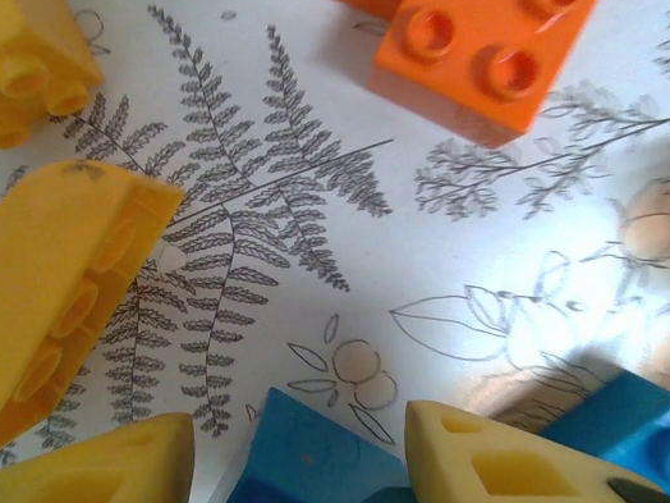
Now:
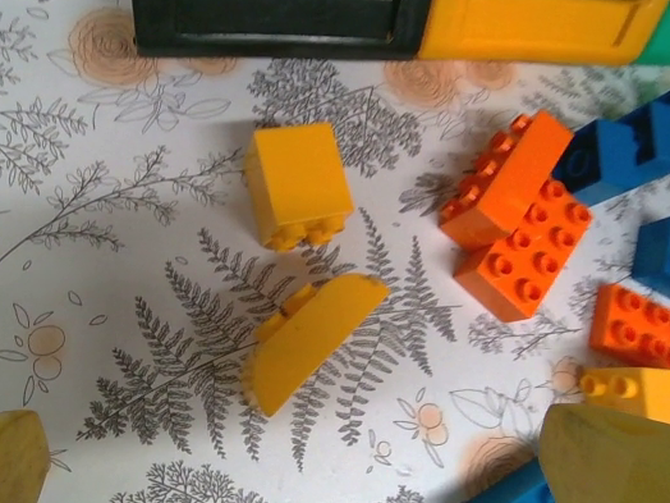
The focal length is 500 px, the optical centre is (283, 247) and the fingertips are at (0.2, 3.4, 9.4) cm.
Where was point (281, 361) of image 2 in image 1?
out of view
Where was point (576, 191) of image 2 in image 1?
out of view
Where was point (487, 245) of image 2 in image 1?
out of view
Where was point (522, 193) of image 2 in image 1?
out of view
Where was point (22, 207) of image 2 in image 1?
out of view
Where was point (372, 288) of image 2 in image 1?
[93, 186]
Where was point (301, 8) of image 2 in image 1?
out of view
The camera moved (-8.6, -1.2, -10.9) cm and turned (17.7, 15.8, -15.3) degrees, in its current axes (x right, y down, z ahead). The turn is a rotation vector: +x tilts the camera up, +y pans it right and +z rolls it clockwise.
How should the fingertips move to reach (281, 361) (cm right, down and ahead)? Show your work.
In image 1: out of view, so can't triangulate
Estimated depth ≈ 16.8 cm
Right of the camera = (x − centre x) × depth ÷ focal length = (281 − 283) × 16.8 ÷ 500 = -0.1 cm
Down from the camera = (y − centre y) × depth ÷ focal length = (361 − 247) × 16.8 ÷ 500 = 3.8 cm
Offset = (right, down, depth) − fingertips = (-0.1, 3.8, 16.8) − (0.2, 3.4, 9.4) = (-0.3, 0.4, 7.4) cm
Between the fingers? no
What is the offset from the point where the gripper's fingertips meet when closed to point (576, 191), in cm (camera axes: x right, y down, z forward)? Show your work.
In image 1: out of view, so can't triangulate
Estimated depth ≈ 23.5 cm
Right of the camera = (x − centre x) × depth ÷ focal length = (576 − 283) × 23.5 ÷ 500 = 13.8 cm
Down from the camera = (y − centre y) × depth ÷ focal length = (191 − 247) × 23.5 ÷ 500 = -2.6 cm
Offset = (right, down, depth) − fingertips = (13.8, -2.6, 23.5) − (0.2, 3.4, 9.4) = (13.6, -6.0, 14.1) cm
Between the fingers? no
